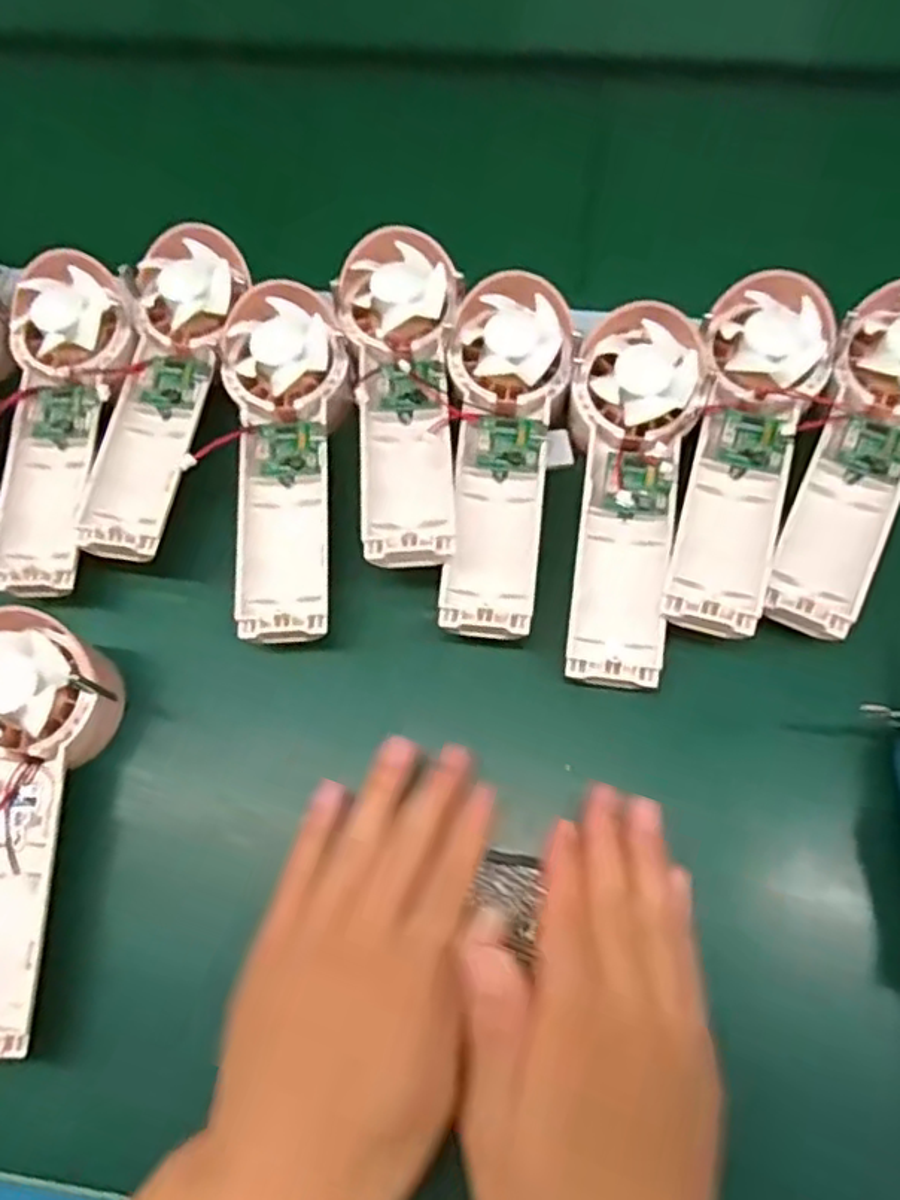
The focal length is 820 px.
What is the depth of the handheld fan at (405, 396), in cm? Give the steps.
Edges: (398, 225), (390, 569)
True size ≈ 16.6 cm
Size in the image = √((398 - 390)² + (569 - 225)²) = 344 px
Depth = focal length × true size / size in the image = 820 × 16.6 / 344 = 39.6 cm
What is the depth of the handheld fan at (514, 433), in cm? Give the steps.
Edges: (516, 270), (502, 640)
True size ≈ 17.5 cm
Size in the image = √((516 - 502)² + (640 - 270)²) = 370 px
Depth = focal length × true size / size in the image = 820 × 17.5 / 370 = 38.8 cm
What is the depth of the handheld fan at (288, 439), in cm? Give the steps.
Edges: (282, 279), (300, 643)
True size ≈ 17.6 cm
Size in the image = √((300 - 282)² + (643 - 279)²) = 364 px
Depth = focal length × true size / size in the image = 820 × 17.6 / 364 = 39.6 cm
